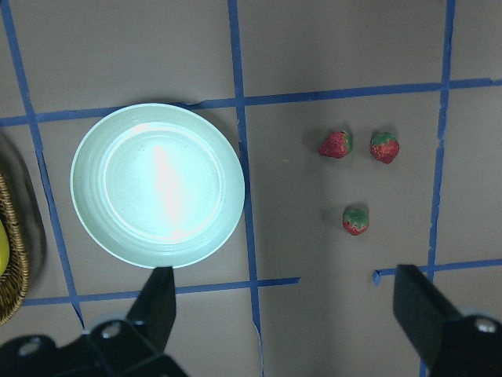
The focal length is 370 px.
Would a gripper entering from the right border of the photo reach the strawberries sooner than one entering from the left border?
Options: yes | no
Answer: yes
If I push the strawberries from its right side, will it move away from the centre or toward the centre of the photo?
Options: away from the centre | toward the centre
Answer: toward the centre
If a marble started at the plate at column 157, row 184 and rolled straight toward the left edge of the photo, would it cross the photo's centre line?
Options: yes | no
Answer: no
